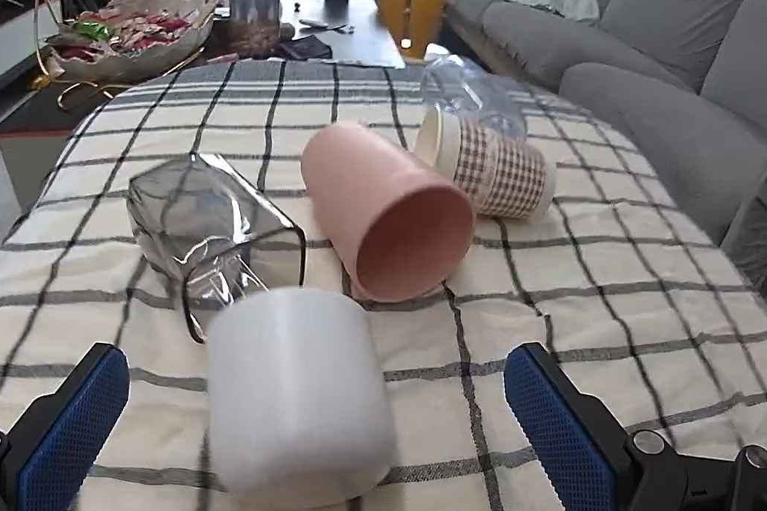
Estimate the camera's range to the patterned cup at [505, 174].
27.4 centimetres
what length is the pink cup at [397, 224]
11.5 centimetres
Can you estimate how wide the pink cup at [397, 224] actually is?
6.4 centimetres
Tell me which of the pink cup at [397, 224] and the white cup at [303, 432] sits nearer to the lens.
The white cup
